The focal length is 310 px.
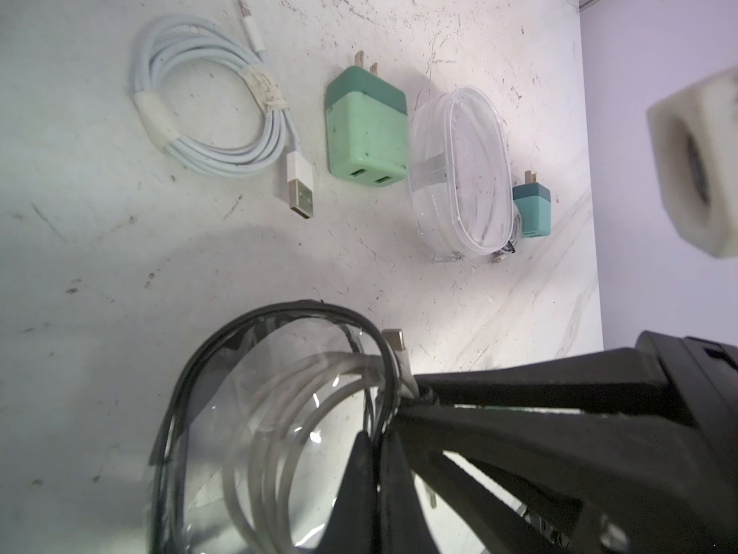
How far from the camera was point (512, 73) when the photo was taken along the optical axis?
1.116 ft

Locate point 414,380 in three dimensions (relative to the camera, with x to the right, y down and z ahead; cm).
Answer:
(1.7, 3.6, 11.5)

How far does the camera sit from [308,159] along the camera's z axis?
0.16m

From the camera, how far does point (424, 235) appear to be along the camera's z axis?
0.21 meters

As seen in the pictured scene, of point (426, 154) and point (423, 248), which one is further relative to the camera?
point (423, 248)

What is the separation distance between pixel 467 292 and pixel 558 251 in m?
0.24

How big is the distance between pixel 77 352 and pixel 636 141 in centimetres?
76.6

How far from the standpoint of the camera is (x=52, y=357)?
0.10 metres

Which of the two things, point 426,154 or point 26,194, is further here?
point 426,154

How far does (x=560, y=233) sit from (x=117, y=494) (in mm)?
481

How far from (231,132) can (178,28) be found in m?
0.04

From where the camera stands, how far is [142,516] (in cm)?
10.9

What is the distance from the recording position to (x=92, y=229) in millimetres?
105

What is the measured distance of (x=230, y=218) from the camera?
5.24 inches

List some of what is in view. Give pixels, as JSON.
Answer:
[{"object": "black-rimmed case", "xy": [251, 384]}]

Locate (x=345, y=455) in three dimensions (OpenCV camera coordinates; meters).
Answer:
(-0.012, 0.087, 0.164)

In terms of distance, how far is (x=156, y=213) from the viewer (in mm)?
116
